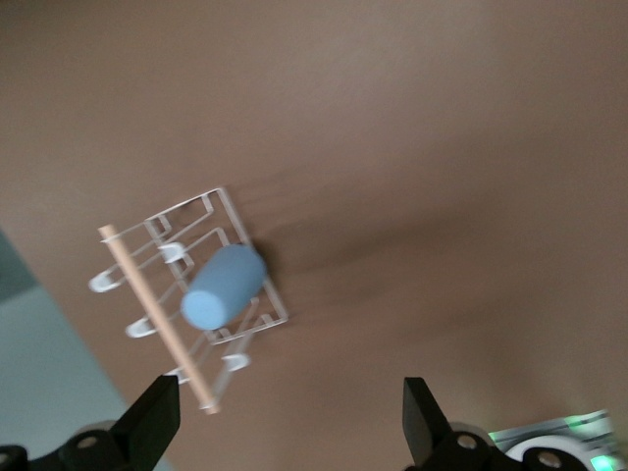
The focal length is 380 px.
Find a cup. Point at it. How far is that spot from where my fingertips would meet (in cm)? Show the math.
Where the fingertips would meet: at (293, 383), depth ≈ 16.4 cm
Cup: at (225, 287), depth ≈ 46.1 cm
Forward = object depth - fingertip depth = 46.1 - 16.4 = 29.7 cm
Right of the fingertips ≈ -10.1 cm
Down from the fingertips ≈ -0.5 cm
Straight-line distance = √(forward² + right² + down²) = √(29.7² + (-10.1)² + (-0.5)²) = 31.4 cm
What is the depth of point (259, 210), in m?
0.551
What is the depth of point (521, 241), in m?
0.516
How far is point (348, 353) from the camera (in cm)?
61.4
